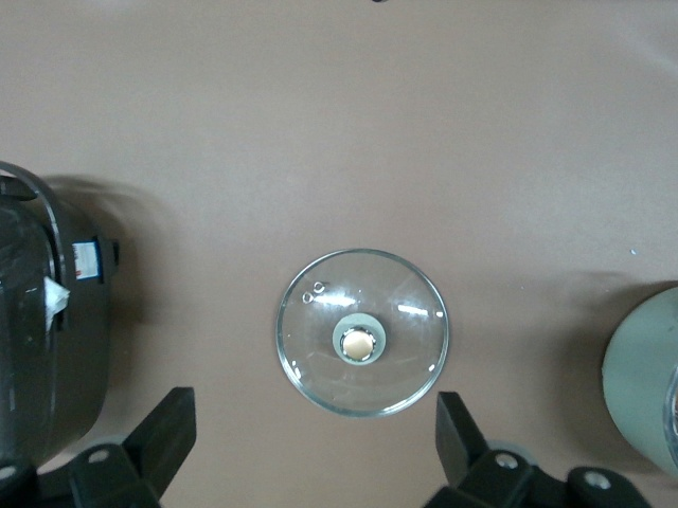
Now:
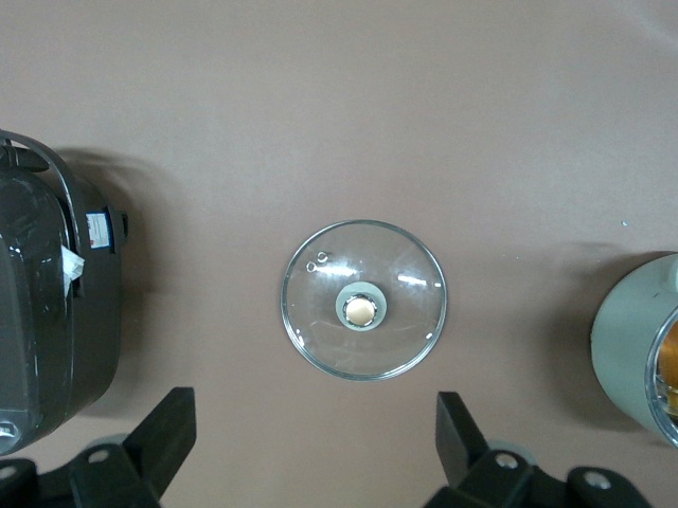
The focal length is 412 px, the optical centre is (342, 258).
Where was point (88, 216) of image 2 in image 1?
[75, 246]
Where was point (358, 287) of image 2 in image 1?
[356, 319]
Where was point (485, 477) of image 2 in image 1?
on the gripper
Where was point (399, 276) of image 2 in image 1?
[400, 306]
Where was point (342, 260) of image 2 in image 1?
[340, 290]
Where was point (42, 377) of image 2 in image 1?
[19, 417]
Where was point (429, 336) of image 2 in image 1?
[431, 368]
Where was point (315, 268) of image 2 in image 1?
[311, 298]
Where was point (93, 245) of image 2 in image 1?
[80, 275]
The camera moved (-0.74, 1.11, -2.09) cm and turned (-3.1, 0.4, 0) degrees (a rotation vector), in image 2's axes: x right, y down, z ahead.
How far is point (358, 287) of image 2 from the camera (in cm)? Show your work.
Same point in image 1: (356, 319)
Lens distortion: small
Without the rotation = (356, 319) rotated by (3.1, -0.4, 0) degrees = (353, 296)
Disparity in y = 296 − 287 = 9 px, too small to triangulate
Depth by eye ≈ 58.2 cm
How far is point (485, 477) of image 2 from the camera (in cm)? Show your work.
Same point in image 1: it moves with the camera, so can't triangulate
Depth by eye ≈ 9.9 cm
